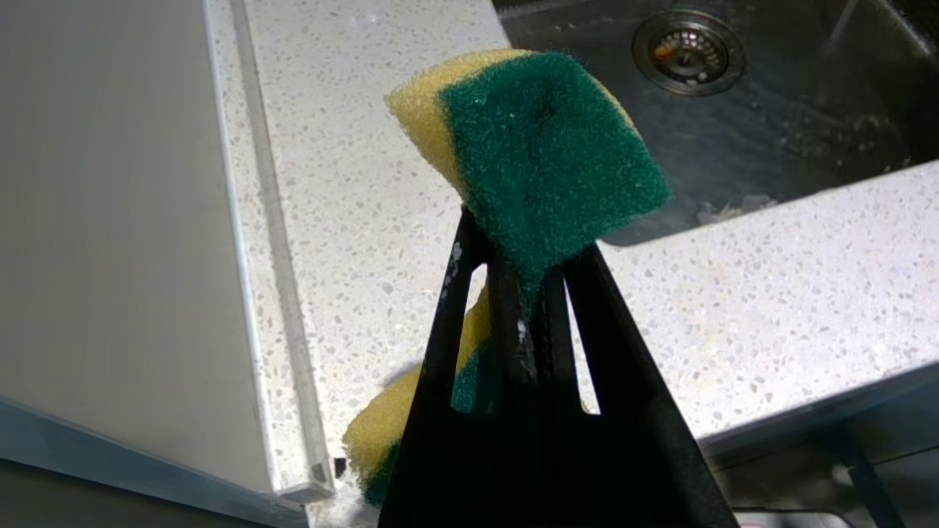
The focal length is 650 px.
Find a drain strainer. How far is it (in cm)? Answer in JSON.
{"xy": [689, 57], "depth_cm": 66.9}
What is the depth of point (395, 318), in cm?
31.3
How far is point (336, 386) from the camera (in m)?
0.300
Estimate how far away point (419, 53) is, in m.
0.384
